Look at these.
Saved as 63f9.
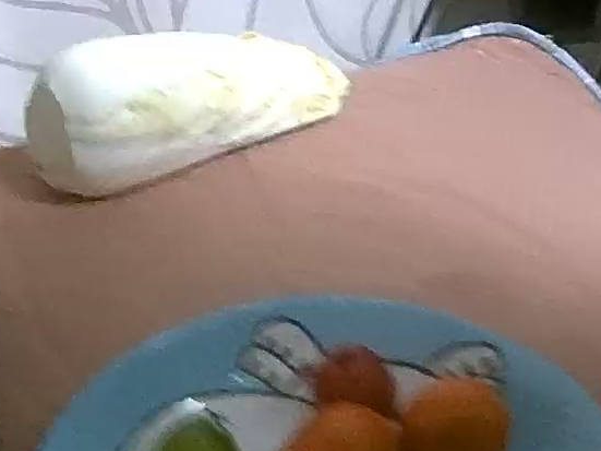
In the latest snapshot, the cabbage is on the left.
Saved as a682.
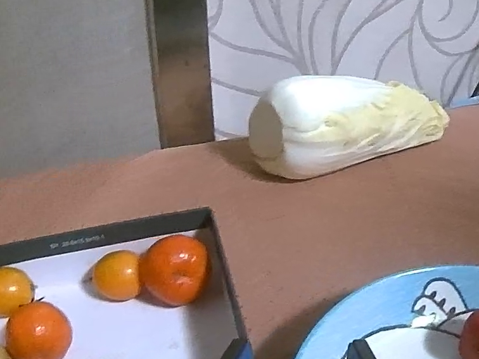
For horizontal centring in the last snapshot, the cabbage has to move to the left.
